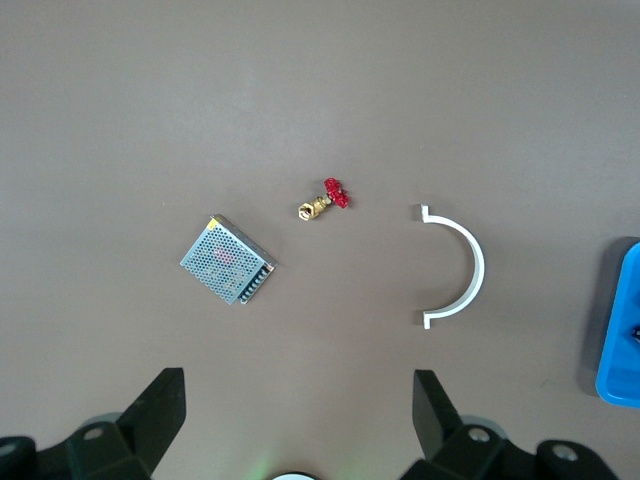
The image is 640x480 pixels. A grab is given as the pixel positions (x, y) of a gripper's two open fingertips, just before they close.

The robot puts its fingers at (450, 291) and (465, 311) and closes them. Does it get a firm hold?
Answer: Yes

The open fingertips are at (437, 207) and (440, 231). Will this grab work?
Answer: Yes

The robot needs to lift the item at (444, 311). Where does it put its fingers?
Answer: [[467, 265], [487, 264]]

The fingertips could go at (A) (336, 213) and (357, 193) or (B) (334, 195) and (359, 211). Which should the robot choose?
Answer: A

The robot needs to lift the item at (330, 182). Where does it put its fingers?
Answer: [[326, 199], [347, 185]]

